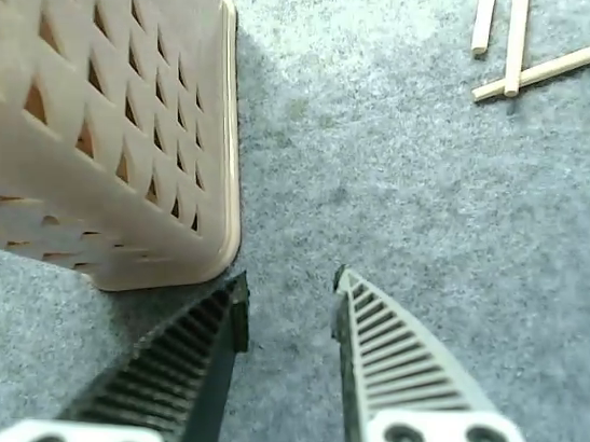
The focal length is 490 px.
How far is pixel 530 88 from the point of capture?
18.7cm

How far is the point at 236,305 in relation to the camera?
12.3 cm

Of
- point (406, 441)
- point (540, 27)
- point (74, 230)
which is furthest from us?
point (540, 27)

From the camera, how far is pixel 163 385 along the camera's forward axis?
9.1 cm

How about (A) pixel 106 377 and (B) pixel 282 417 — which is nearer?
(A) pixel 106 377

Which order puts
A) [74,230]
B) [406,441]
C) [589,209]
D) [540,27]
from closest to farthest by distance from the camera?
1. [406,441]
2. [74,230]
3. [589,209]
4. [540,27]

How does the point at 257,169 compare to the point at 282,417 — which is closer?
the point at 282,417

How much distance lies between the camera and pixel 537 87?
7.35 inches

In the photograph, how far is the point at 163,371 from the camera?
95 mm

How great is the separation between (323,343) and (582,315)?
0.085 m

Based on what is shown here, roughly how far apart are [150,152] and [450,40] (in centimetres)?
13.5

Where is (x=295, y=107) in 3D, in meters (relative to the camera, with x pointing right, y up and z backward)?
(0.000, 0.049, -0.208)

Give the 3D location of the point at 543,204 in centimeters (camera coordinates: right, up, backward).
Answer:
(8.6, 0.6, -17.4)

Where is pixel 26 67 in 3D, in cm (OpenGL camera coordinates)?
(-4.9, 2.8, -8.7)

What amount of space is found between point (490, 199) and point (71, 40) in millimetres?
144

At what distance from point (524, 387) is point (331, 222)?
0.276ft

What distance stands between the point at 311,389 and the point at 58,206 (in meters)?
0.108

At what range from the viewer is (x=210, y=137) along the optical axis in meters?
0.186

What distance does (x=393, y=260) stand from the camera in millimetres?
180

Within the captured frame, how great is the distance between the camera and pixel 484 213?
0.582ft

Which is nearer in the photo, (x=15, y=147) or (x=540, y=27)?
(x=15, y=147)

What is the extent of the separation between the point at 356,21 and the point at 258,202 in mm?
91

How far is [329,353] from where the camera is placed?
17.6 cm
